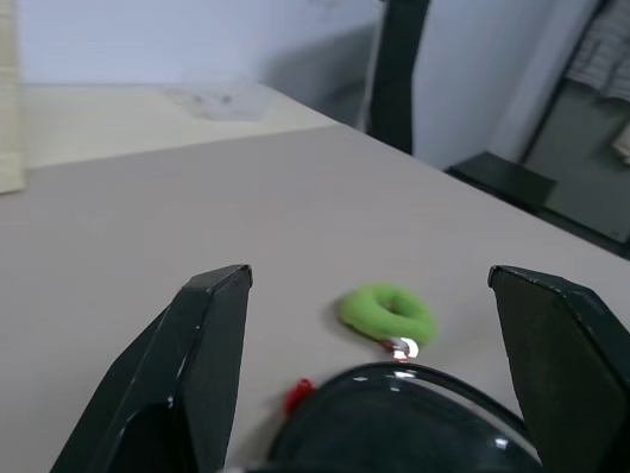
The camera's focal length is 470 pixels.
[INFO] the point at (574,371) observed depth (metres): 0.069
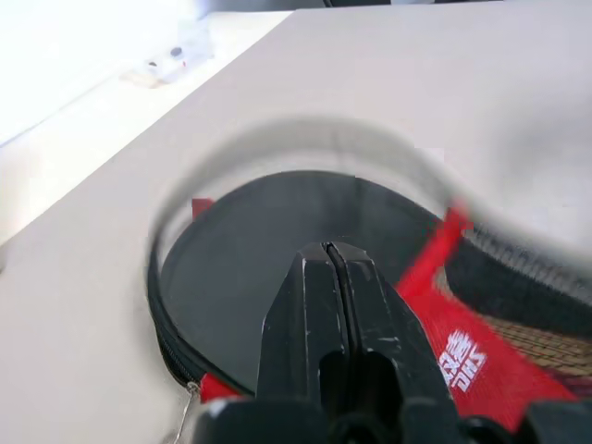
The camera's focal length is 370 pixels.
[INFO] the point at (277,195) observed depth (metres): 0.260
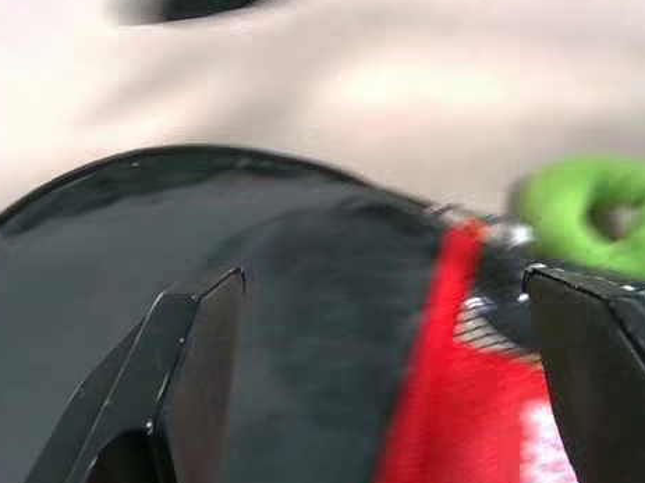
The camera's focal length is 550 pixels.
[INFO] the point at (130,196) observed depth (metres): 0.235
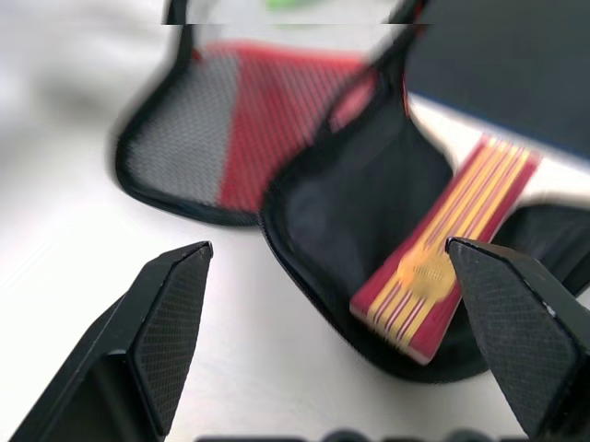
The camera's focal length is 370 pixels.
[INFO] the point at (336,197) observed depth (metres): 0.173
